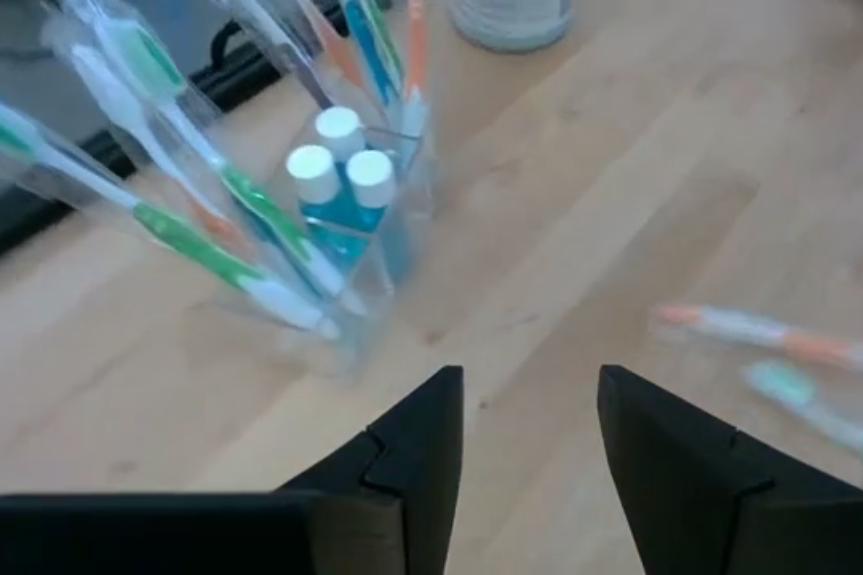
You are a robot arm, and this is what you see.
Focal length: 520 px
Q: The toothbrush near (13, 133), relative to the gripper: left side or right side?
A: left
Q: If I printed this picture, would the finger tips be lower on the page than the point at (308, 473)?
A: no
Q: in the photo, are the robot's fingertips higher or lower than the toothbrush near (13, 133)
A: lower
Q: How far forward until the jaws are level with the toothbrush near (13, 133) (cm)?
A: 7.9 cm
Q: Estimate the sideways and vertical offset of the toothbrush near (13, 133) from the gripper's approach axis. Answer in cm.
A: 16.4 cm to the left and 4.7 cm up
